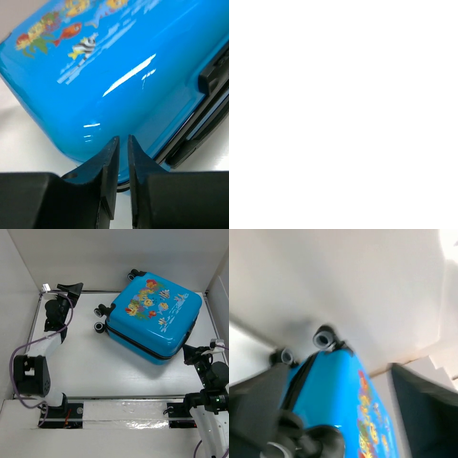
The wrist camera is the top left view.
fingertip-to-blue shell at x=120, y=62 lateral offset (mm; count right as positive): -5
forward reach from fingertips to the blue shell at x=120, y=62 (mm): 92
